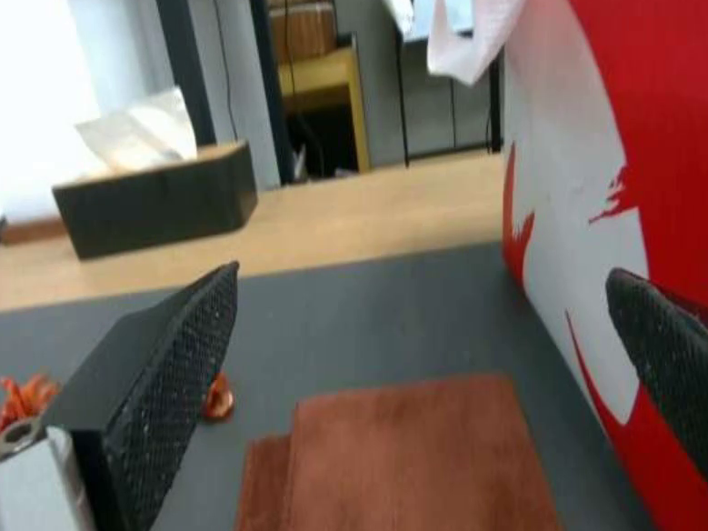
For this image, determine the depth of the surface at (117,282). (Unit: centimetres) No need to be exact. 55 centimetres
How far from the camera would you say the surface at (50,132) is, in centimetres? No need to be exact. 76 centimetres
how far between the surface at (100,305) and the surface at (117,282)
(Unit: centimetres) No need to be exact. 5 centimetres
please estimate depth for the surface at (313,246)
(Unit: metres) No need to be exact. 0.55 metres
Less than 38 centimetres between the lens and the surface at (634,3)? Yes
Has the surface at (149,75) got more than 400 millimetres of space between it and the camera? Yes
